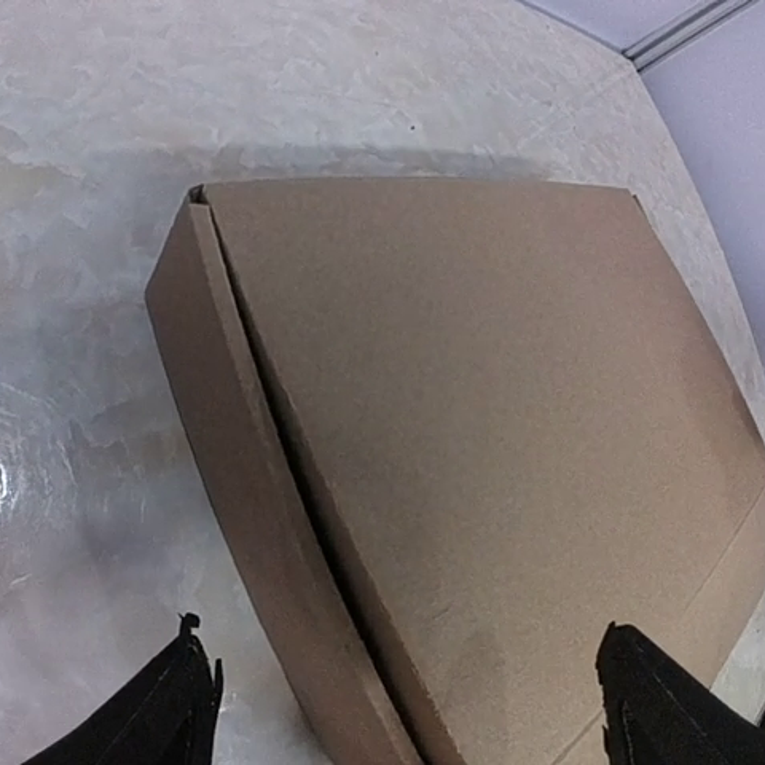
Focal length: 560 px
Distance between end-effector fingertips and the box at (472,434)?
The straight-line distance between the gripper tips and the box is 73 mm.
